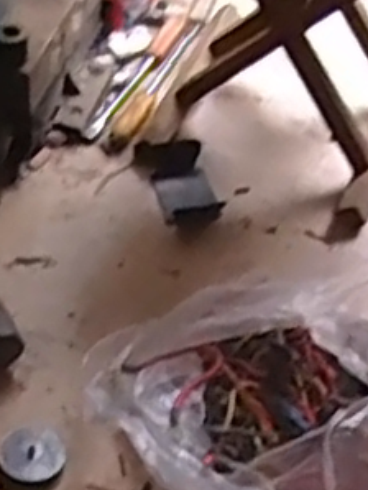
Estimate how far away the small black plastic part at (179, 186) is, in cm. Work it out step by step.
Edges: (163, 143), (197, 224)
Physical size across the view: about 9.5 cm
Size in pixels = sqrt((197 - 163)^2 + (224 - 143)^2) = 88 px
Focal length: about 970 px
Distance = focal length * physical size / size in pixels = 970 * 9.5 / 88 = 104.7 cm
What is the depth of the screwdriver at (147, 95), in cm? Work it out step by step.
Edges: (202, 24), (106, 152)
Physical size across the view: about 19.0 cm
Size in pixels = sqrt((202 - 106)^2 + (152 - 24)^2) = 160 px
Distance = focal length * physical size / size in pixels = 970 * 19.0 / 160 = 115.2 cm
